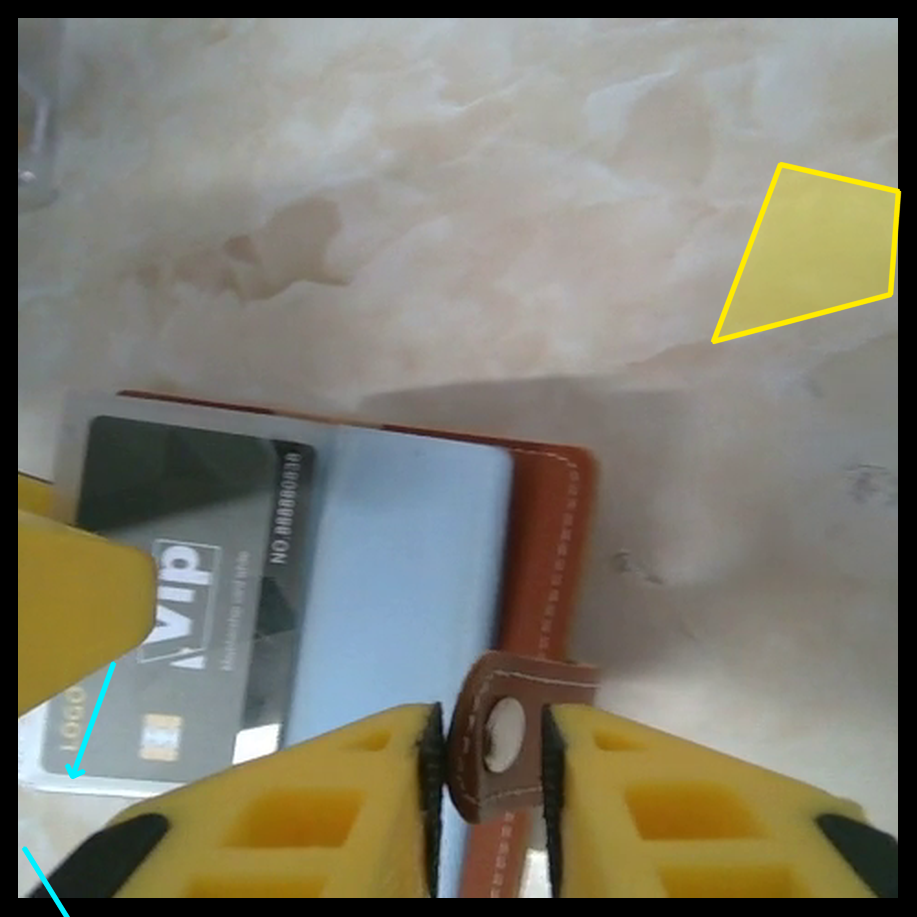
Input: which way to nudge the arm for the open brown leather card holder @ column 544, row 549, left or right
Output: right
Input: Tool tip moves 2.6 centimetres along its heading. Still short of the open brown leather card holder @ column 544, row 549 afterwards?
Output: Yep.
